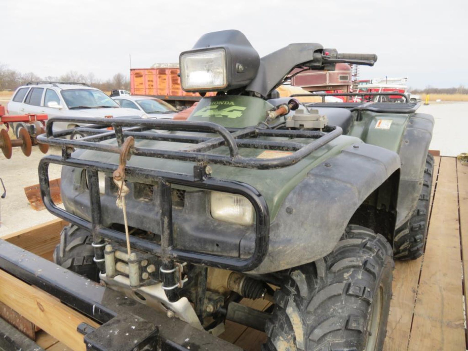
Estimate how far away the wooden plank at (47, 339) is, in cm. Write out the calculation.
Opposite edges: (37, 332), (54, 344)
True size ≈ 12.6 cm
Size in pixels = √((54 − 37)² + (344 − 332)²) = 21 px
Focal length ≈ 380 px
Depth = focal length × true size / size in pixels = 380 × 12.6 / 21 = 228.0 cm
